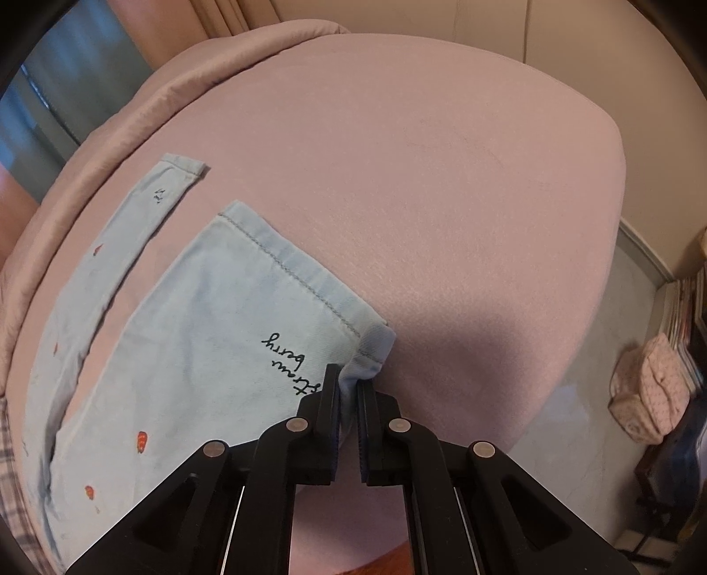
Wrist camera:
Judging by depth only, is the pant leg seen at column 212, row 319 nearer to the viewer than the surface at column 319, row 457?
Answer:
No.
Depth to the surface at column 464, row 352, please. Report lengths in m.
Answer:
0.109 m.
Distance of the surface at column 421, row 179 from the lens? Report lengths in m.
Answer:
0.153 m.
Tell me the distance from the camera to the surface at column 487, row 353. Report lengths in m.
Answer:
0.106 m.
